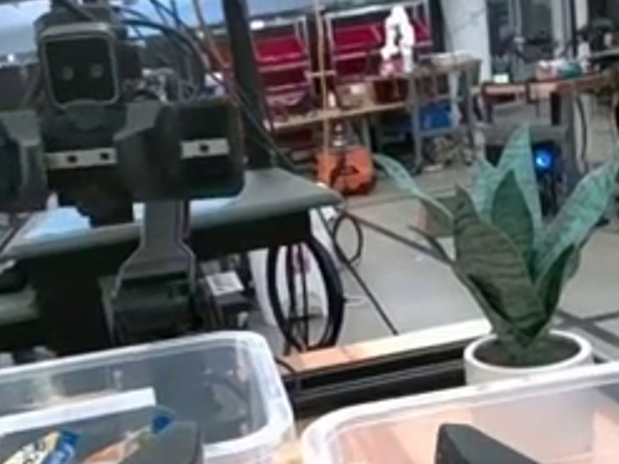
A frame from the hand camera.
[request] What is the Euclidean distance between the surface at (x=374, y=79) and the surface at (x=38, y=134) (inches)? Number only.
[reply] 199.4
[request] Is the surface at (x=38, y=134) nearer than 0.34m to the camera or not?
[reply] no
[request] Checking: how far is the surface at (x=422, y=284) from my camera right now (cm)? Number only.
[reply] 385.5
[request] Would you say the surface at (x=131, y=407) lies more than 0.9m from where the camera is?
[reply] no
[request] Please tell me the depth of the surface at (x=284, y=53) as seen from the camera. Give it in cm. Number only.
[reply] 538.4
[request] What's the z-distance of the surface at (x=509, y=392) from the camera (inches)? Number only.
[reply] 15.5
